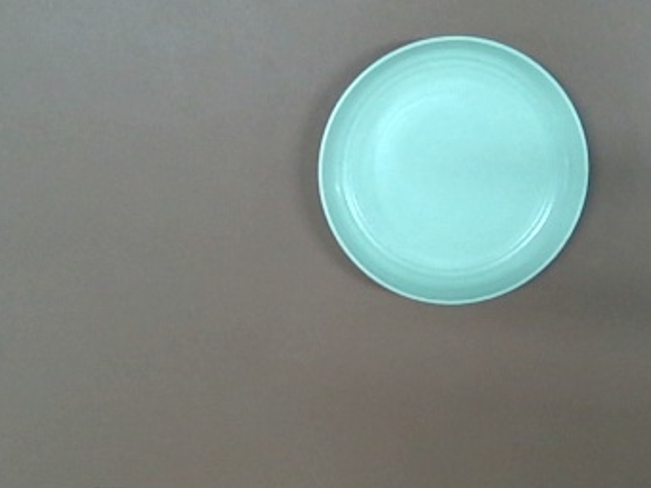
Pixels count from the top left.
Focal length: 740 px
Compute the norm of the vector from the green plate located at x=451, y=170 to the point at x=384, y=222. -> about 65 mm
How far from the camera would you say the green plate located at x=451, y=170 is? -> about 561 mm
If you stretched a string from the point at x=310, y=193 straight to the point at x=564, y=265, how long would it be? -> about 209 mm
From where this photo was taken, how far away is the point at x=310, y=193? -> about 579 mm
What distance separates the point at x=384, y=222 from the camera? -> about 575 mm
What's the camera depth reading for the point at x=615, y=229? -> about 566 mm
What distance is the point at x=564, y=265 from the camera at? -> about 576 mm
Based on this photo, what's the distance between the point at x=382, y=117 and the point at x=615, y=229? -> about 204 mm
